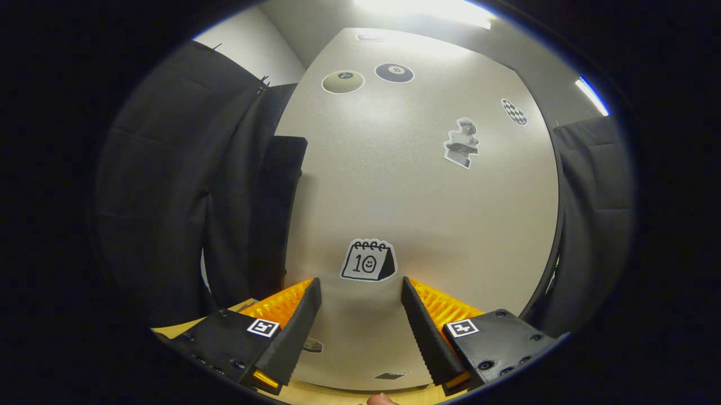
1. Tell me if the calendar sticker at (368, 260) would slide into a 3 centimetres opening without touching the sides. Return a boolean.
False
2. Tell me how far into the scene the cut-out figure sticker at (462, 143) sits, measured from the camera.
15.2 centimetres
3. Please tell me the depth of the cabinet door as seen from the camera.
14.9 centimetres
